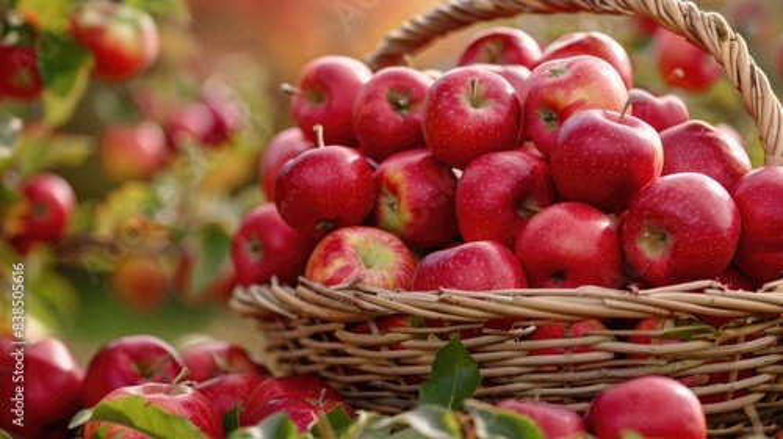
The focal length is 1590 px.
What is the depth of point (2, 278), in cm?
135.3
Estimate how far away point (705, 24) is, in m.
1.02
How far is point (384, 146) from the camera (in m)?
1.11
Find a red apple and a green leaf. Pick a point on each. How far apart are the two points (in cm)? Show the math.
Red apple: pixel (680, 229), depth ≈ 94.4 cm
Green leaf: pixel (63, 76), depth ≈ 128.4 cm
Difference in the image plane ≈ 45.4 cm
Depth difference = 128.4 - 94.4 = 34.0 cm
Total distance = sqrt(difference in the image plane^2 + depth difference^2) = sqrt(45.4^2 + 34.0^2) = 56.7 cm
